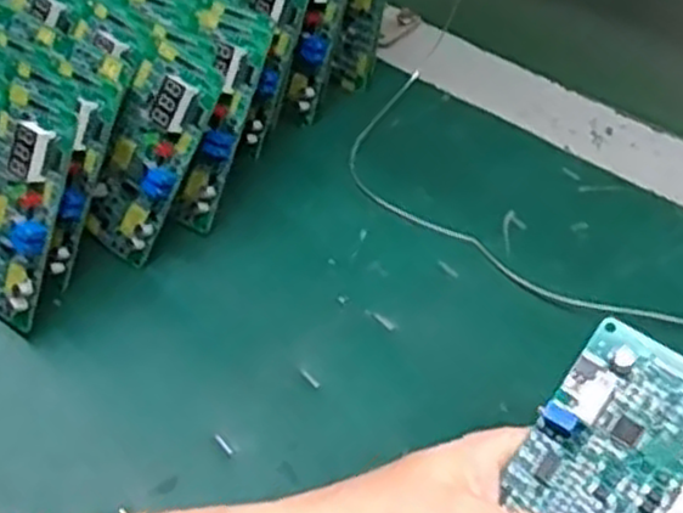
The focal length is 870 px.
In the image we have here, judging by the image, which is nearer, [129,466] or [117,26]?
[129,466]

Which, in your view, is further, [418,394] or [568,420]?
[418,394]

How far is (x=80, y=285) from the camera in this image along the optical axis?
42.3cm

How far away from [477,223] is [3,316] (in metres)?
0.233

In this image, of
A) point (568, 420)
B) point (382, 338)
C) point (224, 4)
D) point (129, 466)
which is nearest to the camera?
point (568, 420)

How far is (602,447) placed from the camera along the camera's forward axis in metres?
0.267

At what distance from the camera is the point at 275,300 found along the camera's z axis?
0.412m

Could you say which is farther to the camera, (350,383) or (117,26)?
(117,26)

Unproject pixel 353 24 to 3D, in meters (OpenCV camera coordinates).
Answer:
(0.007, -0.132, 0.489)

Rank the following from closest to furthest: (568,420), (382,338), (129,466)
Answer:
(568,420) → (129,466) → (382,338)

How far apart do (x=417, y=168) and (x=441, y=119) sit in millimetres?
44

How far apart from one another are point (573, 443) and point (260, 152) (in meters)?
0.259

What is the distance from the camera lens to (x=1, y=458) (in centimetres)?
35.7

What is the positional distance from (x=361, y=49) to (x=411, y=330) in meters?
0.185

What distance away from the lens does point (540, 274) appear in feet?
1.358

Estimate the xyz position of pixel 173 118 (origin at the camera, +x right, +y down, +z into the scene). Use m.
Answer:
(-0.079, -0.065, 0.402)

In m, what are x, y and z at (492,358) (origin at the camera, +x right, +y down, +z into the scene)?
(0.065, 0.044, 0.384)

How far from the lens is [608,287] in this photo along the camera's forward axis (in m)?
0.405

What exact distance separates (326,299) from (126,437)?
0.354ft

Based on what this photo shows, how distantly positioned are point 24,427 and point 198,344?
81mm

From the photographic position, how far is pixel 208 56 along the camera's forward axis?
417 mm

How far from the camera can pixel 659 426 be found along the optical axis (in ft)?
0.867

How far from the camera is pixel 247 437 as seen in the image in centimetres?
36.3
